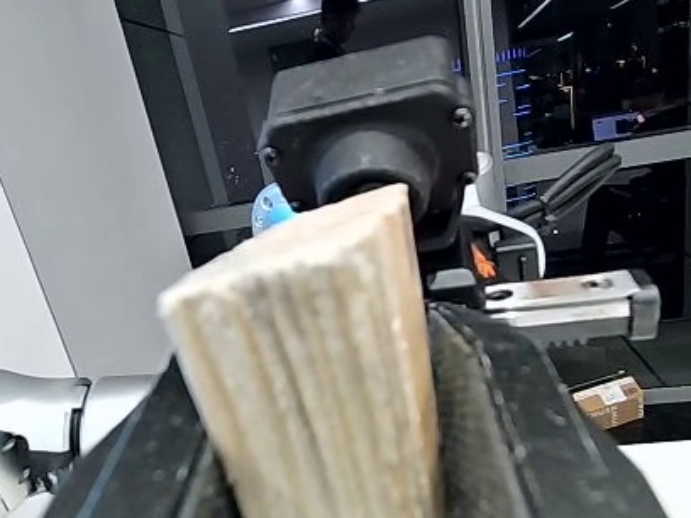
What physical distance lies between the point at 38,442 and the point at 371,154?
0.308m

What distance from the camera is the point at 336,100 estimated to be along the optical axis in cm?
11.2

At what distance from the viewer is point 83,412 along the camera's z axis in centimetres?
32.3

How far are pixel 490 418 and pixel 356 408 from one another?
0.016m

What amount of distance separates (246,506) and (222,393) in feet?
0.054

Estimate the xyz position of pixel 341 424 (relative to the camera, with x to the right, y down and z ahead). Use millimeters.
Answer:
(-1, 20, 61)

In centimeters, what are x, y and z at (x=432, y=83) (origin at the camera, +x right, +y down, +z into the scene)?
(1.8, -3.6, 10.8)

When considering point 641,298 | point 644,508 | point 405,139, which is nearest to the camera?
point 644,508

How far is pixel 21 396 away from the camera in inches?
12.44

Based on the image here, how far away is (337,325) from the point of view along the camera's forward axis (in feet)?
0.191

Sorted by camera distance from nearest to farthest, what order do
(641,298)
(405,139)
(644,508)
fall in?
(644,508) → (405,139) → (641,298)

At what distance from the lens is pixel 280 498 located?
0.064 metres

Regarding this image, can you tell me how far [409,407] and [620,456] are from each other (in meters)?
0.024

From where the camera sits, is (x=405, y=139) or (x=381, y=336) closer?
(x=381, y=336)

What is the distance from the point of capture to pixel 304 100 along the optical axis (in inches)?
4.55

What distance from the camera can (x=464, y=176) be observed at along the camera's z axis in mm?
121

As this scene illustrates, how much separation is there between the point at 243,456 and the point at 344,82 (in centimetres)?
8.4

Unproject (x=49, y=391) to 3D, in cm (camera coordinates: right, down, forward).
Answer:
(-18.6, 8.4, 32.4)

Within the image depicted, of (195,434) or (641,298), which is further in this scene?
(641,298)

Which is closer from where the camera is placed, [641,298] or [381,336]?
[381,336]

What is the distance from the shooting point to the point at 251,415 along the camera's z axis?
0.200ft

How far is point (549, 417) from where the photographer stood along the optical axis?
0.195 ft

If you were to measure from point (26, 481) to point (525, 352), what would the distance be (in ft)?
1.152
